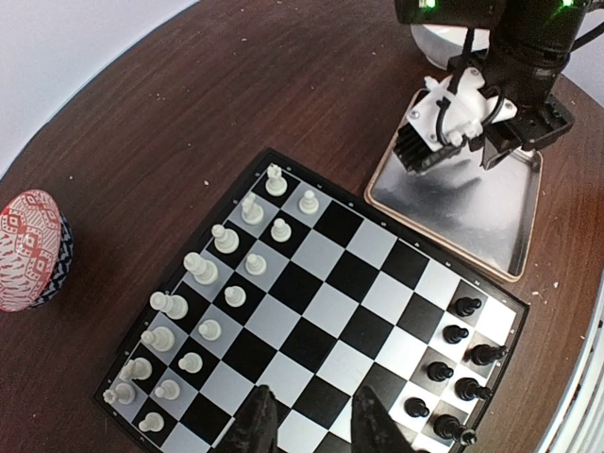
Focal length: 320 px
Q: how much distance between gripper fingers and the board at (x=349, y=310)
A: From the end effector fingertips to the board it is 0.14 metres.
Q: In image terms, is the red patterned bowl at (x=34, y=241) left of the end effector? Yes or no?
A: Yes.
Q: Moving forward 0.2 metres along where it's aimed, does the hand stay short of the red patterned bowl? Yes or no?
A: No.
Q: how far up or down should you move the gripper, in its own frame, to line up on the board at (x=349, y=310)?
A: For the arm to point straight at the board at (x=349, y=310), its up/down shift in the end effector's frame is 0.06 metres down.
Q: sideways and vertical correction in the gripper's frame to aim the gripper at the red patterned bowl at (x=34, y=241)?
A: Aligning the claw with the red patterned bowl at (x=34, y=241) in the end effector's frame takes 0.30 metres left and 0.02 metres down.
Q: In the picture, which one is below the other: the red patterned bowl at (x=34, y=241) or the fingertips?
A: In the picture, the fingertips are below the red patterned bowl at (x=34, y=241).
